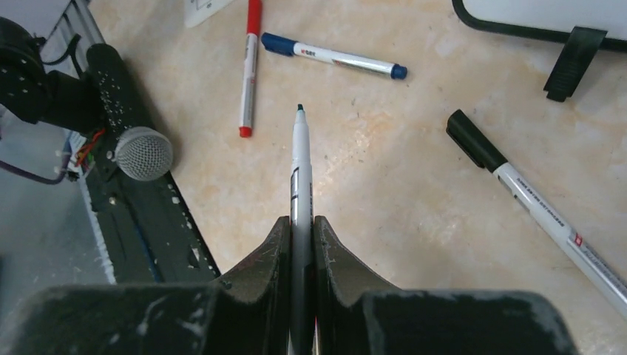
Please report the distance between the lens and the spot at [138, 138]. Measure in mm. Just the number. 298
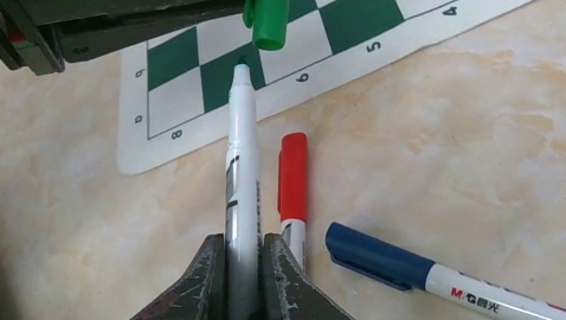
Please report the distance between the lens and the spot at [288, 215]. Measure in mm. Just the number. 208
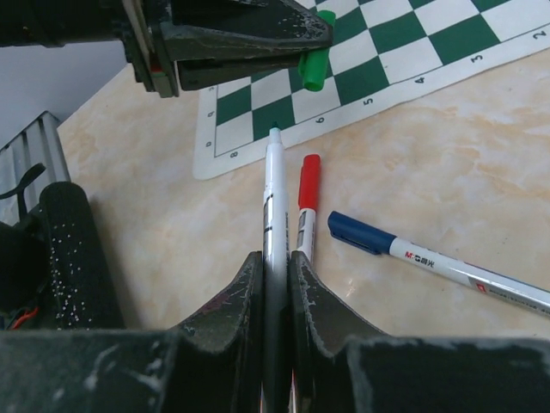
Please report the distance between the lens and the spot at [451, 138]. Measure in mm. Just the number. 217
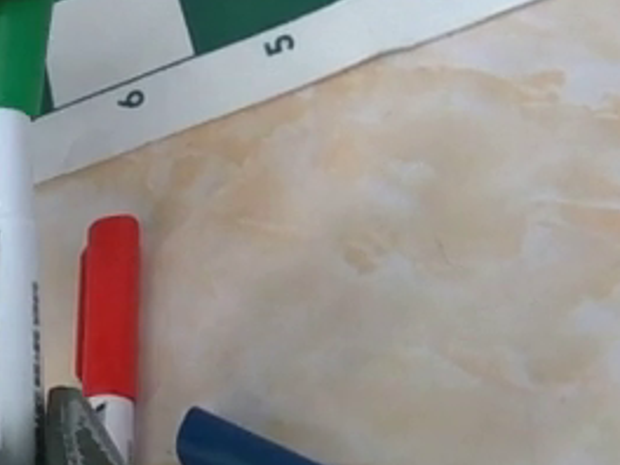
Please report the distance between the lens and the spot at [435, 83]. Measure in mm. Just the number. 232
